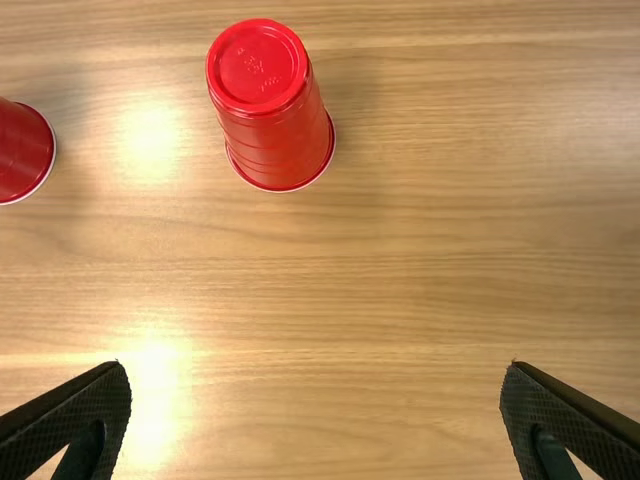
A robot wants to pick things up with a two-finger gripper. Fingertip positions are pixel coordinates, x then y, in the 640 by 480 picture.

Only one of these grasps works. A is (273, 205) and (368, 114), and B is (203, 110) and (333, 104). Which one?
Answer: B

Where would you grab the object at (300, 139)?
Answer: [[206, 127], [330, 86]]

